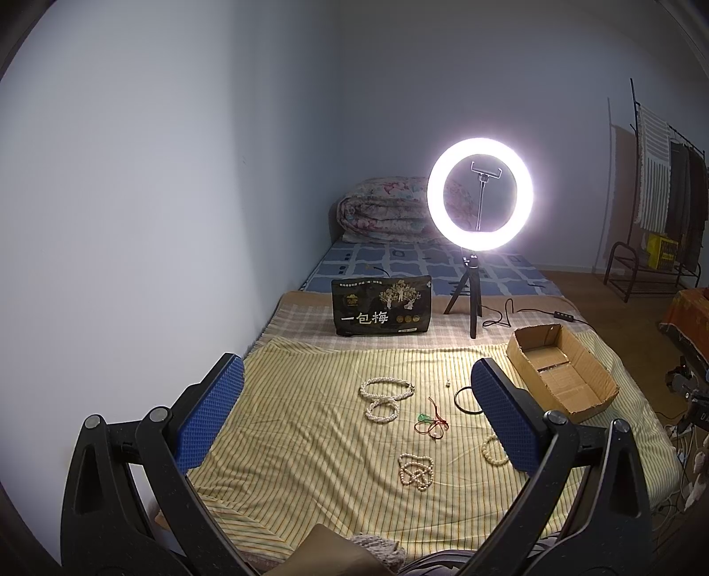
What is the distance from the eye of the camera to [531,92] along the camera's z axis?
131.1 cm

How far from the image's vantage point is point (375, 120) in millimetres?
1619

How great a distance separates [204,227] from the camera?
1.497 ft

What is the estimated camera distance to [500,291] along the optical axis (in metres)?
0.880

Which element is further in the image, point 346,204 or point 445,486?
point 346,204

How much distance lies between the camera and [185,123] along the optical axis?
351mm

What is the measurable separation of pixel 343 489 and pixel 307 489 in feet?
0.171

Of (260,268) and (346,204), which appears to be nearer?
(260,268)

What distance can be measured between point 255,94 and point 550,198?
205.0cm

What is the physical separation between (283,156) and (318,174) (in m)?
0.396

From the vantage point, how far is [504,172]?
514 mm

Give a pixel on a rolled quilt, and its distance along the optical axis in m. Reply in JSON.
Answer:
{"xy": [386, 210], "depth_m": 1.350}

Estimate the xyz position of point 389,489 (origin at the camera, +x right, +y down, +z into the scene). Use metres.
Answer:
(0.050, 0.306, 0.308)

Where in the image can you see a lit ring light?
(481, 194)

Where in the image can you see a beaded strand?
(414,472)

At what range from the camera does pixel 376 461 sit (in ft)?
1.170

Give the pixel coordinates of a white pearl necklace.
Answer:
(383, 397)

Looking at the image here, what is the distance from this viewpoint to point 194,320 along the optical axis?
17.22 inches

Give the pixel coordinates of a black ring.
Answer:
(465,399)

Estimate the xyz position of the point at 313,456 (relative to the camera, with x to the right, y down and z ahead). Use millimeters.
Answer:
(-66, 280, 363)

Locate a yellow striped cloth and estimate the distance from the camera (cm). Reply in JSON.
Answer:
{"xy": [310, 443], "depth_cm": 38.9}

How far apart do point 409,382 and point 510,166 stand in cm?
51.8

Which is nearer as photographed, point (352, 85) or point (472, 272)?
point (472, 272)
